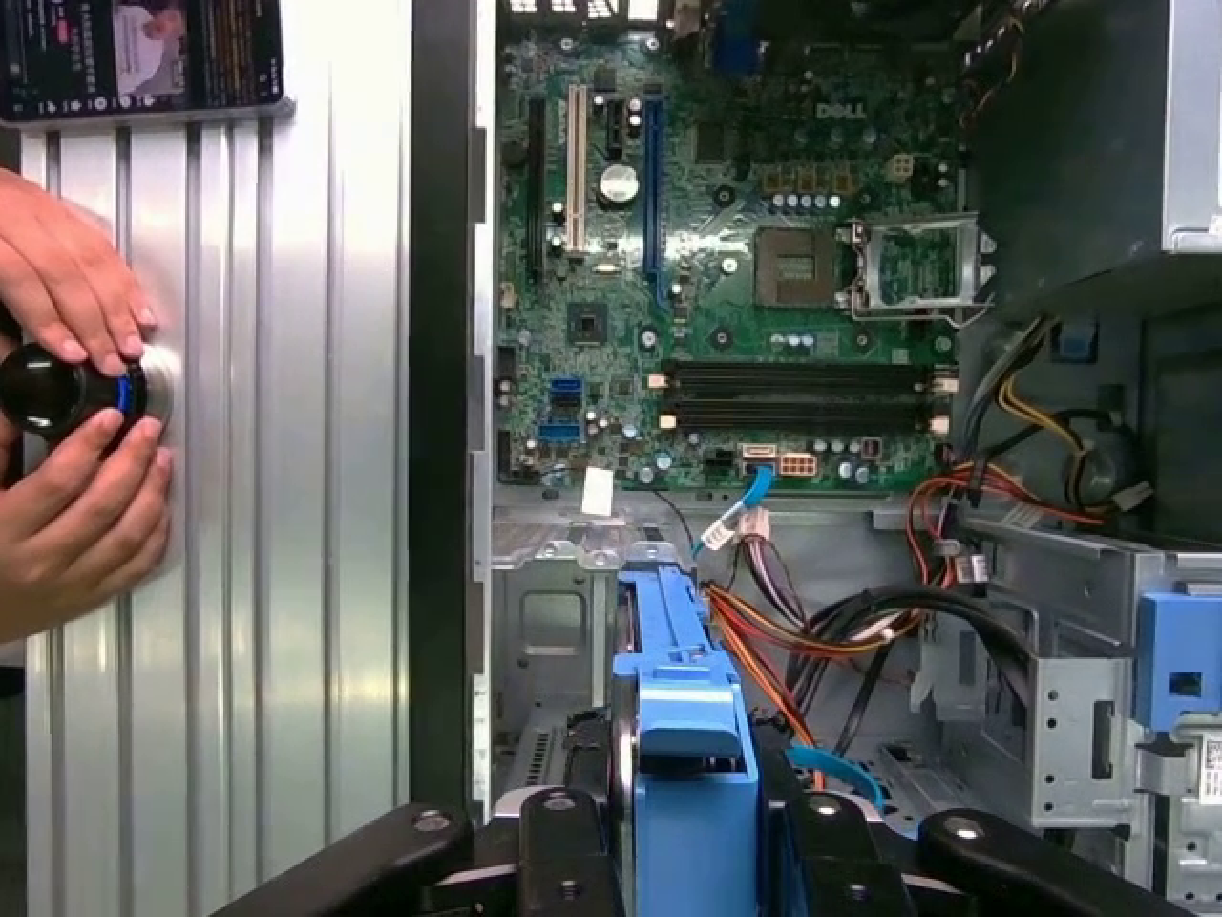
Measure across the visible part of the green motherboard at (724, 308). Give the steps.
Physical span ≈ 21.7 cm
Edges: (720, 485), (731, 79)
Apparent span = sqrt((731 - 720)^2 + (485 - 79)^2) = 406 px
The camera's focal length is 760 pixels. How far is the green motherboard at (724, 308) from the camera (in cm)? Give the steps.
Depth = focal length * physical span / apparent span = 760 * 21.7 / 406 = 40.6 cm
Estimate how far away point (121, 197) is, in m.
0.42
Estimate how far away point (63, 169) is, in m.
0.42
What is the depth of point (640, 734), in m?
0.13
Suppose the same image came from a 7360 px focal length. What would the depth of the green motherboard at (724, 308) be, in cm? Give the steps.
Depth = focal length * physical span / apparent span = 7360 * 21.7 / 406 = 393.4 cm
